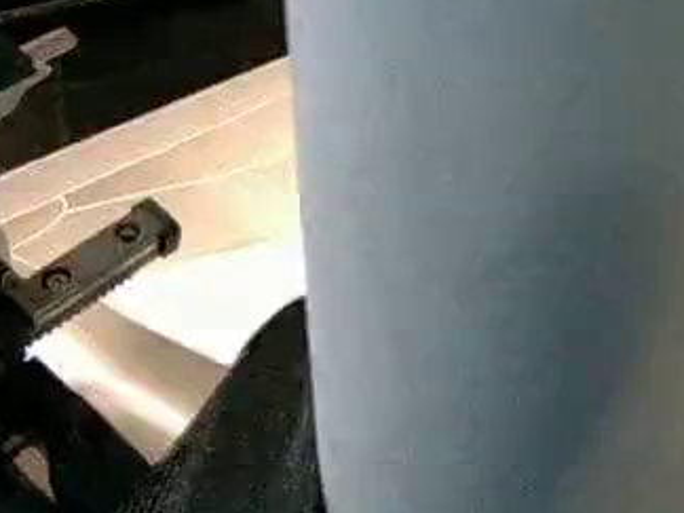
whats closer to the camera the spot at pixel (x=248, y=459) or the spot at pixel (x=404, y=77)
The spot at pixel (x=404, y=77).

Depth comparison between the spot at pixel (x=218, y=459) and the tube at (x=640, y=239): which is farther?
The spot at pixel (x=218, y=459).

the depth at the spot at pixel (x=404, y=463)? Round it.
6 centimeters.

